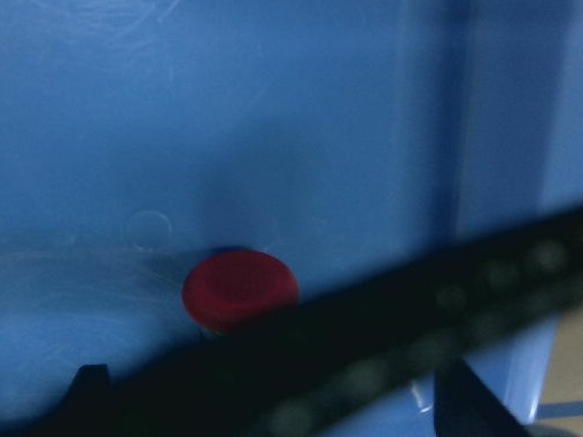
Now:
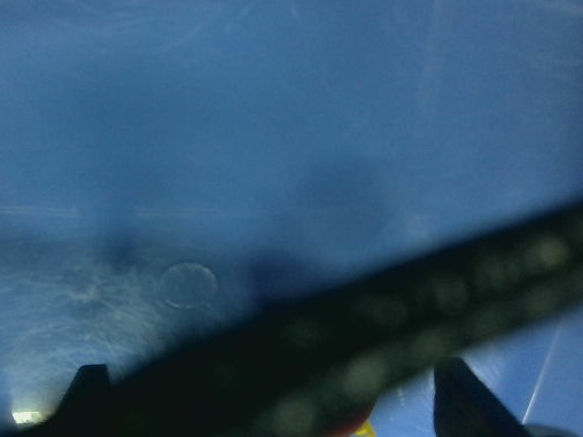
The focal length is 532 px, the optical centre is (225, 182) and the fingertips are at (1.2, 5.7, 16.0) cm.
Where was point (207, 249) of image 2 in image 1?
[160, 197]
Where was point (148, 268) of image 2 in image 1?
[115, 216]
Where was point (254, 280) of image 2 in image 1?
[198, 218]
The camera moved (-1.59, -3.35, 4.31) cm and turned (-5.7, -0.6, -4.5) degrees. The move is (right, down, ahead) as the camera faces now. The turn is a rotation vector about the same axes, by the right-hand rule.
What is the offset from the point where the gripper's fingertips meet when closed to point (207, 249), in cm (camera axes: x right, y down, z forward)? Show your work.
In image 1: (160, 197)
Lens distortion: small
Corrected for the turn = (160, 197) rotated by (5.7, 0.6, 4.5) degrees = (167, 139)
Shift in y = 139 - 249 = -110 px
Pixels from centre = 139 - 182 = -43 px
Depth = (focal length * move down - pixels from centre * move ahead) / shift = (532 * (-3.35) - (-43) * 4.31) / (-110) = (-1782.2 - (-185.33)) / (-110) = -1596.87 / (-110) = 14.5 cm
Right of the camera = (x - centre x) * depth / focal length = (207 - 225) * 14.5 / 532 = -0.5 cm
Down from the camera = (y - centre y) * depth / focal length = (249 - 182) * 14.5 / 532 = 1.8 cm
Offset = (right, down, depth) - fingertips = (-0.5, 1.8, 14.5) - (1.2, 5.7, 16.0) = (-1.7, -3.9, -1.5) cm
Between the fingers? no
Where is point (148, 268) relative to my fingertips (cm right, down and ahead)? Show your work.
In image 1: (115, 216)
Lens distortion: small
Corrected for the turn = (115, 216) rotated by (5.7, 0.6, 4.5) degrees = (121, 155)
Shift in y = 155 - 268 = -113 px
Pixels from centre = 155 - 182 = -27 px
Depth = (focal length * move down - pixels from centre * move ahead) / shift = (532 * (-3.35) - (-27) * 4.31) / (-113) = (-1782.2 - (-116.37)) / (-113) = -1665.83 / (-113) = 14.7 cm
Right of the camera = (x - centre x) * depth / focal length = (148 - 225) * 14.7 / 532 = -2.1 cm
Down from the camera = (y - centre y) * depth / focal length = (268 - 182) * 14.7 / 532 = 2.4 cm
Offset = (right, down, depth) - fingertips = (-2.1, 2.4, 14.7) - (1.2, 5.7, 16.0) = (-3.3, -3.3, -1.3) cm
Between the fingers? no
